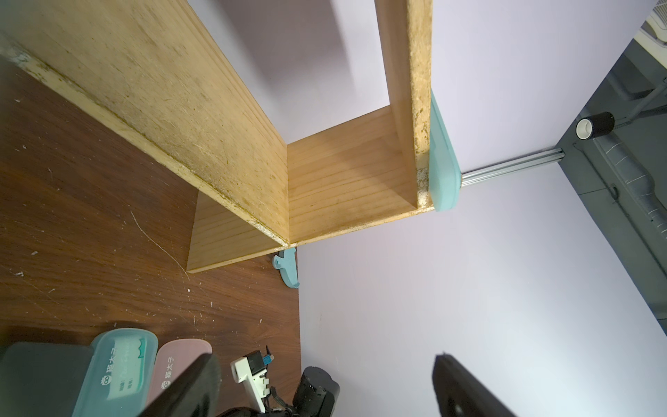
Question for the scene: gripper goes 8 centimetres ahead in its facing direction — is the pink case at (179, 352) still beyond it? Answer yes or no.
Yes.
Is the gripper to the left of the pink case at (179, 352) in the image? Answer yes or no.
No.
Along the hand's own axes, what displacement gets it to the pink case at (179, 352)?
24.6 centimetres left, 24.6 centimetres down, 18.5 centimetres forward.
